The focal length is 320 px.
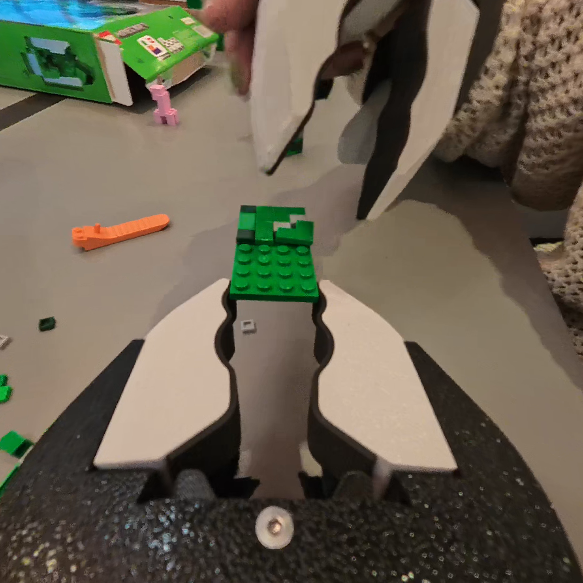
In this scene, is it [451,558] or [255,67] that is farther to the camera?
[255,67]

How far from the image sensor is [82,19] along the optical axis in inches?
16.05

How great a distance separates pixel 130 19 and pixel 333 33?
47.7 cm

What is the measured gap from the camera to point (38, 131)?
0.36m

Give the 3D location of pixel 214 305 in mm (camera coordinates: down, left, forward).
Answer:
(5, 27, 107)

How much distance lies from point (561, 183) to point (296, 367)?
0.30 metres

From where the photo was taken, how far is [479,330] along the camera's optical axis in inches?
8.58

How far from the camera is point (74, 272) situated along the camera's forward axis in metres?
0.22

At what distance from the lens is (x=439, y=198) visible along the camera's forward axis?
32.8 centimetres

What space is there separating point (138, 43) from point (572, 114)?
1.542ft

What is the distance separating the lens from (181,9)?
20.07 inches

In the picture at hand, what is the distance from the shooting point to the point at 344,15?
11.7cm

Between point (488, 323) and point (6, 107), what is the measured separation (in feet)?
1.95

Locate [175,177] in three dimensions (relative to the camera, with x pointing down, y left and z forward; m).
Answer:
(-0.113, 0.118, 0.318)

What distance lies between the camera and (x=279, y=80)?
106 millimetres

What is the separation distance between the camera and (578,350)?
0.762 ft

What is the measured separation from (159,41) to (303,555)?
1.886ft

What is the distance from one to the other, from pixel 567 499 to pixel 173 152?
41.4 centimetres

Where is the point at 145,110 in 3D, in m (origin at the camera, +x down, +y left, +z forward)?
(-0.241, 0.198, 0.426)
